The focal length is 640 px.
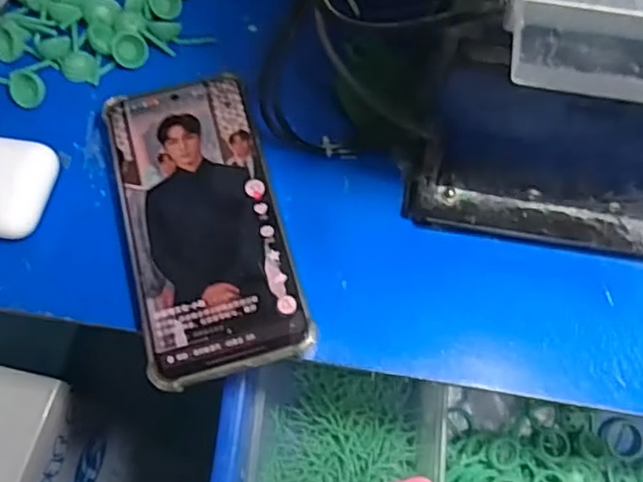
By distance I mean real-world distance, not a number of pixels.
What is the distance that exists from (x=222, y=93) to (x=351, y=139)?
0.075 metres

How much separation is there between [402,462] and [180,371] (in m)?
0.174

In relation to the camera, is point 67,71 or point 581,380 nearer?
point 581,380

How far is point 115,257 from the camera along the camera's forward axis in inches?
12.63

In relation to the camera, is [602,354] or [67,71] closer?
[602,354]

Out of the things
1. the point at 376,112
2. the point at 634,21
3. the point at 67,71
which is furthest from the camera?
the point at 67,71

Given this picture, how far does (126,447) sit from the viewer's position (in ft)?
1.983

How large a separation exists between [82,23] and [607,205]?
1.024 ft

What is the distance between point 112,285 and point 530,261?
0.685ft

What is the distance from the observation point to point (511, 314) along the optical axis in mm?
309

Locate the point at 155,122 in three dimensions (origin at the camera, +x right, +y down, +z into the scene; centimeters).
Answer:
(-8.9, -6.3, 34.2)

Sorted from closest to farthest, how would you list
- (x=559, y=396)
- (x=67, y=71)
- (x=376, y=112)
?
(x=559, y=396)
(x=376, y=112)
(x=67, y=71)

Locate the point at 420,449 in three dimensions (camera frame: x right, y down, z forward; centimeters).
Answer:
(6.1, 12.9, 39.4)

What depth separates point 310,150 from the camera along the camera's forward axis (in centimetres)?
34.5

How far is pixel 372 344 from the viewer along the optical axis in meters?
0.303

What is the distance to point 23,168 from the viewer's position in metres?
0.325

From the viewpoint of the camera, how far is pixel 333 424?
402 millimetres

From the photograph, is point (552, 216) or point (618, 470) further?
point (618, 470)

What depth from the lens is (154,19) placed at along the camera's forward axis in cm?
37.9

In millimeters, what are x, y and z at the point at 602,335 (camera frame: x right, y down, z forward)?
(136, 46, 304)

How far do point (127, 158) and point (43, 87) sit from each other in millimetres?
75

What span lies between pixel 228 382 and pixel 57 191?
0.139 m

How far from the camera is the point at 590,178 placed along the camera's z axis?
295mm
